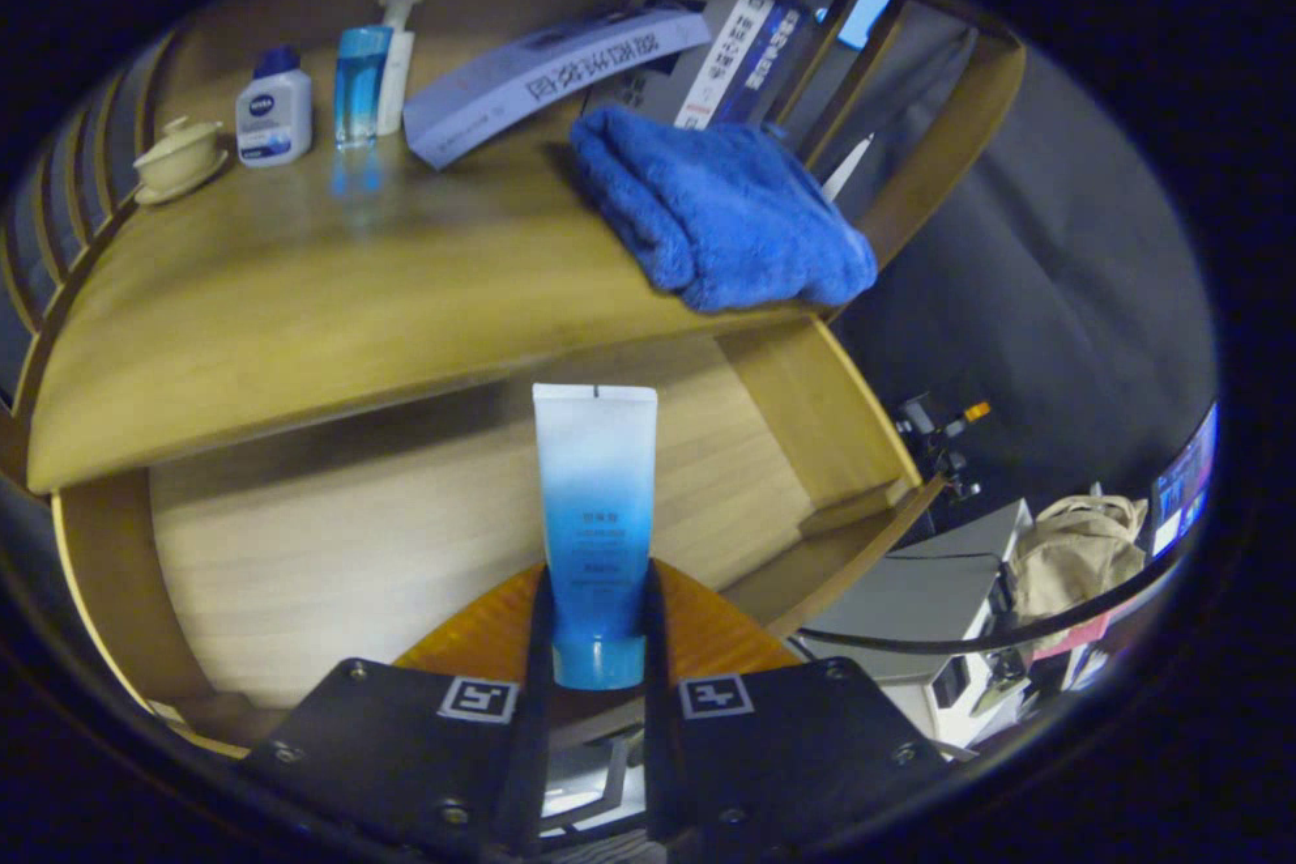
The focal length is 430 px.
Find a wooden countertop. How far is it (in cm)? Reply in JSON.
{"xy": [306, 302], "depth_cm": 15.5}
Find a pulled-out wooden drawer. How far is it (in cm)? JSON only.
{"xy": [332, 550], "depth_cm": 20.6}
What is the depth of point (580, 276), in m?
0.211
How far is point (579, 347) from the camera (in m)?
0.185
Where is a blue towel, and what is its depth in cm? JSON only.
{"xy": [721, 213], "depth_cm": 18.6}
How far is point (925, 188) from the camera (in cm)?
17.9
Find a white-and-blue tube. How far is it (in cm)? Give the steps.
Pixel: (595, 498)
Opposite edges: (545, 536), (651, 539)
Span in the image = √((651 − 545)² + (539 − 536)²) = 106 px
Actual span ≈ 3.2 cm
Depth = focal length × actual span / span in the image = 430 × 3.2 / 106 = 13.0 cm
